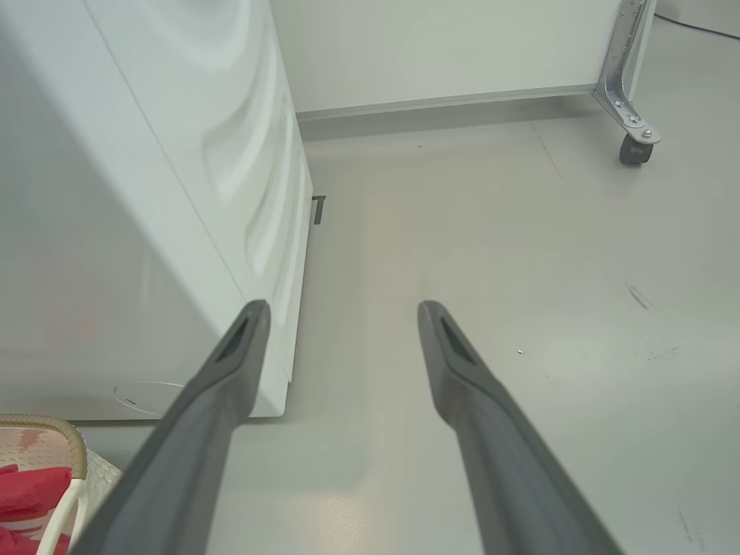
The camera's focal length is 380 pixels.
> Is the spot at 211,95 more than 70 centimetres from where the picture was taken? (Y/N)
N.
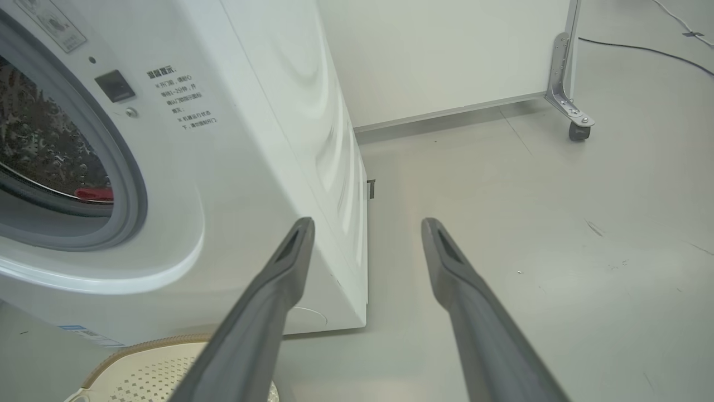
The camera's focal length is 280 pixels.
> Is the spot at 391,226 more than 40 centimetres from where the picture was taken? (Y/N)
Y.
